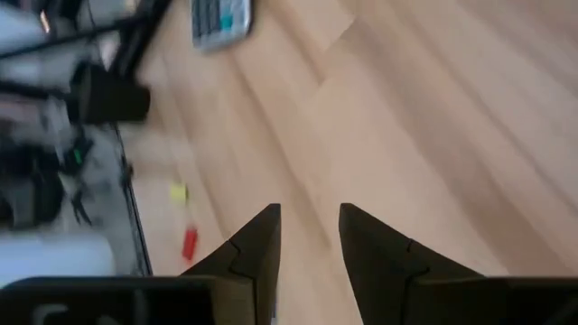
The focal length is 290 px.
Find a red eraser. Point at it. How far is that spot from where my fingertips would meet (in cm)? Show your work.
Where the fingertips would meet: pixel (315, 214), depth ~ 10.9 cm
Red eraser: pixel (191, 235), depth ~ 40.9 cm
Ahead = object depth - fingertip depth = 40.9 - 10.9 = 30.0 cm
Right of the fingertips ~ -14.3 cm
Down from the fingertips ~ 8.0 cm
Distance = sqrt(ahead**2 + right**2 + down**2) = sqrt(30.0**2 + (-14.3)**2 + 8.0**2) = 34.2 cm
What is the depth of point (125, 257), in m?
0.553
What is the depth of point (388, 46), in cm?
24.5
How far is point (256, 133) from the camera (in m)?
0.341
